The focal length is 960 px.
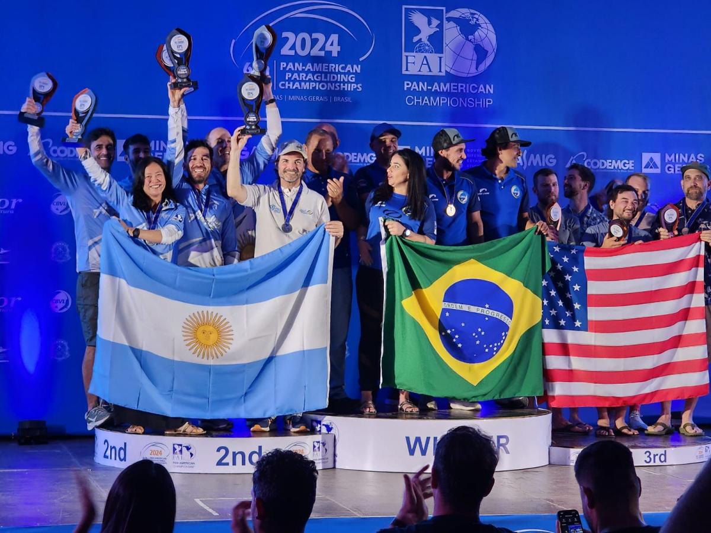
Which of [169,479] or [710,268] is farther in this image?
[710,268]

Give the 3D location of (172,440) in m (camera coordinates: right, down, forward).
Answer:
(-1.18, 1.12, 6.23)

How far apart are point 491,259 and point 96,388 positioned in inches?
111

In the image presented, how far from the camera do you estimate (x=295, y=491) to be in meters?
2.12

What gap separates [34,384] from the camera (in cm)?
780

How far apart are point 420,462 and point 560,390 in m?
1.30

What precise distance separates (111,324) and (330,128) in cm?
263

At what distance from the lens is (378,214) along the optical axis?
6.71 m

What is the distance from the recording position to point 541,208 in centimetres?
802

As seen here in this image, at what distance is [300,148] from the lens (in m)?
6.72

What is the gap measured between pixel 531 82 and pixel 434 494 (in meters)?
6.74

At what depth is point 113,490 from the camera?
6.78 ft

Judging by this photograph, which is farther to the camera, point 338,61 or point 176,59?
point 338,61

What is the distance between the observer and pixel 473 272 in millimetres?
6633

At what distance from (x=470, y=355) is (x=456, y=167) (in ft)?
4.96

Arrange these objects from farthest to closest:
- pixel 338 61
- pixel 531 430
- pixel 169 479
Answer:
pixel 338 61
pixel 531 430
pixel 169 479

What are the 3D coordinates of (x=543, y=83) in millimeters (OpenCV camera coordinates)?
(1681, -1644, 8648)

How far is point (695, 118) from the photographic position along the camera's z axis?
29.2 ft

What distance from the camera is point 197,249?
6.87 metres

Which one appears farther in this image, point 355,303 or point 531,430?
point 355,303

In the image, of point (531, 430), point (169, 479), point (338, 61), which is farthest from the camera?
point (338, 61)

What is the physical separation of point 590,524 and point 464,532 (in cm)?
31

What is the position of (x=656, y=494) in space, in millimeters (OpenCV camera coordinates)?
(1743, 1321, 5582)
